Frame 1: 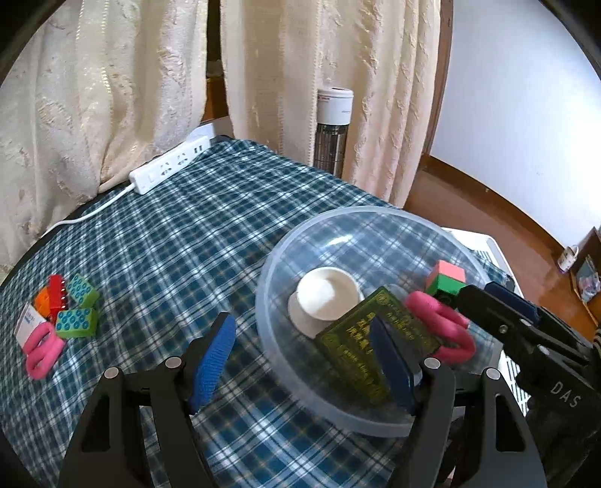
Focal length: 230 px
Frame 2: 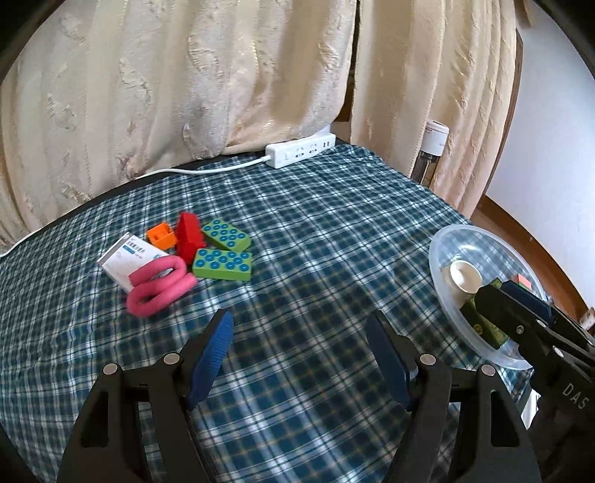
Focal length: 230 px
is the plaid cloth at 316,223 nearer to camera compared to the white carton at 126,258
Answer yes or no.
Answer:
no
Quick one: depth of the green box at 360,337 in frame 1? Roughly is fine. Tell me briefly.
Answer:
Looks like 143 millimeters.
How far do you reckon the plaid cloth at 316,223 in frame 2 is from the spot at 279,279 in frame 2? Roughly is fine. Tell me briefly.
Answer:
About 105 millimeters, straight-line.
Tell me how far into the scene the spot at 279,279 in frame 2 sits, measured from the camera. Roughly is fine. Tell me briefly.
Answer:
The depth is 236 millimeters.
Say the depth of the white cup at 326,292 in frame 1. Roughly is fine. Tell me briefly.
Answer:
Close to 193 millimeters.
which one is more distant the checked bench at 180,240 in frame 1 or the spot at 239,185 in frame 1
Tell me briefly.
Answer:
That's the spot at 239,185 in frame 1.
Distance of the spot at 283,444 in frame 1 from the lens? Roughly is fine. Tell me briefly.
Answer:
Roughly 121 millimeters.
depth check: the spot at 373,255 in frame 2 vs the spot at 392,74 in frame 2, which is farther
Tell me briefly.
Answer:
The spot at 392,74 in frame 2, I'd say.
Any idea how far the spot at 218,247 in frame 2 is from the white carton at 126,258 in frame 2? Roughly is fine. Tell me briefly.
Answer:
It's about 119 millimeters.
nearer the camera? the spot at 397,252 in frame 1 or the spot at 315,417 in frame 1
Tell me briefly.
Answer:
Going with the spot at 315,417 in frame 1.
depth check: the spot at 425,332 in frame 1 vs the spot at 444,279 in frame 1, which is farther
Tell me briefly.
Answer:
I'd go with the spot at 444,279 in frame 1.
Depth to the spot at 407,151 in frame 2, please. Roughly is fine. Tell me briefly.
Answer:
Depth: 537 millimeters.
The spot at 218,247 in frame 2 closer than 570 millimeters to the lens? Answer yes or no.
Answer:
yes
